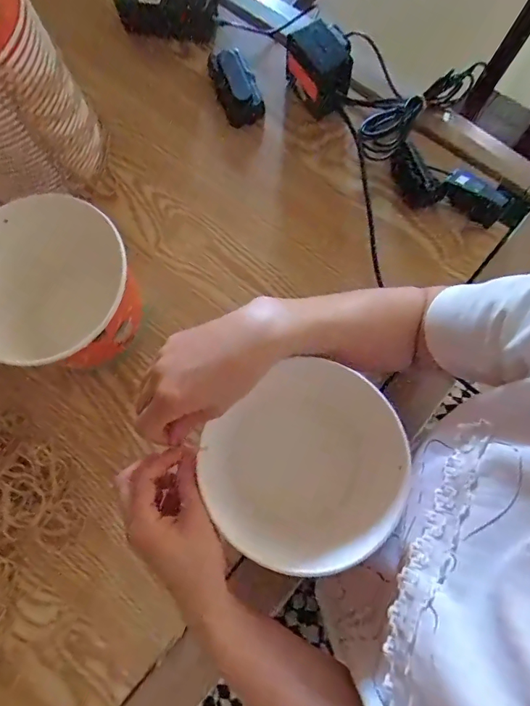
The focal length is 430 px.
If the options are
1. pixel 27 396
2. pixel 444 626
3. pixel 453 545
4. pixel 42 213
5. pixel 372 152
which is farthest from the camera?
pixel 372 152

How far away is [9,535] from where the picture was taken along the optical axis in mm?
441

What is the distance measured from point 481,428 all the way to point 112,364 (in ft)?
1.243

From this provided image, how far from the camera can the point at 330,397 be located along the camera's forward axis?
489mm

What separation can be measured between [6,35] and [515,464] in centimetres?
53.7

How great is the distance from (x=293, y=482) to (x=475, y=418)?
0.212 metres

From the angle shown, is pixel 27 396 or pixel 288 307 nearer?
pixel 288 307

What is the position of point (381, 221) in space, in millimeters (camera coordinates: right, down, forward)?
(140, -162, 534)

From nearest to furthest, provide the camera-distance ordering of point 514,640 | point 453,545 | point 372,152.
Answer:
1. point 514,640
2. point 453,545
3. point 372,152

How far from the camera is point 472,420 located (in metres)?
0.353

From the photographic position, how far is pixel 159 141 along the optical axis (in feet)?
1.884

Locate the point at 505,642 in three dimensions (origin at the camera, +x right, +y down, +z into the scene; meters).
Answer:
(0.130, 0.156, 0.248)

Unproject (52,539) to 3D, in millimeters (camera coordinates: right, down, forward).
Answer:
(-225, 196, 449)

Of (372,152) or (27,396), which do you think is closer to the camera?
(27,396)

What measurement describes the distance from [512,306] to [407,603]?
22.4 cm

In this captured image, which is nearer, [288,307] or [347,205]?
[288,307]

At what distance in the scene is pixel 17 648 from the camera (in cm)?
42.8

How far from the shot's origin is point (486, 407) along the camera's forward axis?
341 mm

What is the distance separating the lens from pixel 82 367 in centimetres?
49.8

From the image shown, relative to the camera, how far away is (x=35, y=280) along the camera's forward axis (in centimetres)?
44.2

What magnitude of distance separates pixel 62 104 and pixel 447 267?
18.84 inches

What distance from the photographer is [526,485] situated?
0.287m

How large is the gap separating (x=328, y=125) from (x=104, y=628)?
24.83 inches
